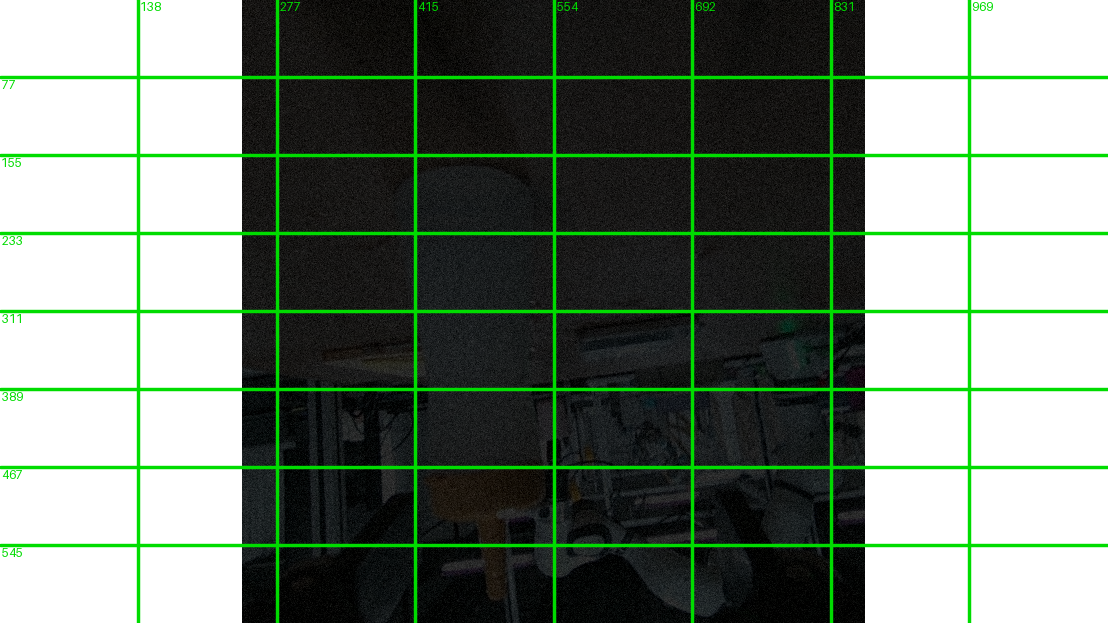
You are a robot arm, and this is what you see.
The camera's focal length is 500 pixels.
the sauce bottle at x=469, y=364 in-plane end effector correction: left 4.8 cm, up 2.9 cm
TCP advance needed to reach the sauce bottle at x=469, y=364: 6.8 cm
